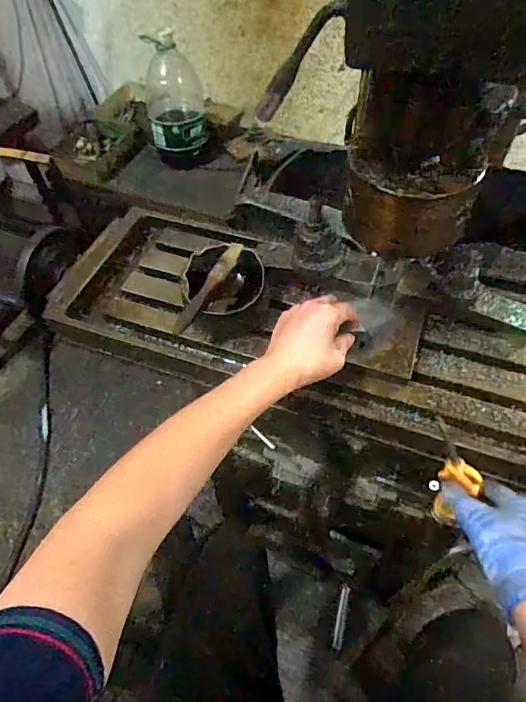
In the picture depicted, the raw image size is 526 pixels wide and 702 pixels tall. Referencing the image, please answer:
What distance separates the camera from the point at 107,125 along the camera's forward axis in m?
1.662

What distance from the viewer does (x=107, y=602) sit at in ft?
0.862

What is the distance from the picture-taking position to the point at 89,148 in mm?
1634

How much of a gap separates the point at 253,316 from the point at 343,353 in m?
0.153

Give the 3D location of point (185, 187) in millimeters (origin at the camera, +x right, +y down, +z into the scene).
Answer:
(-256, -539, 1510)

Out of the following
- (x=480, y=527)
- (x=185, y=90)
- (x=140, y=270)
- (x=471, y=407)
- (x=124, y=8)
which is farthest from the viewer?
(x=124, y=8)

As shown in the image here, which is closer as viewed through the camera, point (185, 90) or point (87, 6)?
point (185, 90)

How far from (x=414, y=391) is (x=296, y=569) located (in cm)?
30.9

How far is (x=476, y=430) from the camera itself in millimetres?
516

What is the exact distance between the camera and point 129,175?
5.187 feet

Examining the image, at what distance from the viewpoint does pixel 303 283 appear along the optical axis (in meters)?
0.620

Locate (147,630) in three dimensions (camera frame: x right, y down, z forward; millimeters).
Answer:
(-150, 363, 596)

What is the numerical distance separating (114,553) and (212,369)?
0.980ft

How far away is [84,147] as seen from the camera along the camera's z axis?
163.3 centimetres

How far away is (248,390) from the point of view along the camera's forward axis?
1.287ft

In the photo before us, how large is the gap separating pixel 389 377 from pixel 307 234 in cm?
19.0

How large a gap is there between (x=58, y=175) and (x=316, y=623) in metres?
1.655

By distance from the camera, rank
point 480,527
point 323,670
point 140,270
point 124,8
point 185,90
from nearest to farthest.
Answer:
1. point 480,527
2. point 323,670
3. point 140,270
4. point 185,90
5. point 124,8

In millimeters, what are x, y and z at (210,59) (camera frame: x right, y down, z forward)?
(-192, -1072, 1692)

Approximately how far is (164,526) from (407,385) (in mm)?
314

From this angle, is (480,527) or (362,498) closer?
(480,527)

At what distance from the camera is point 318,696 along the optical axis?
559 mm
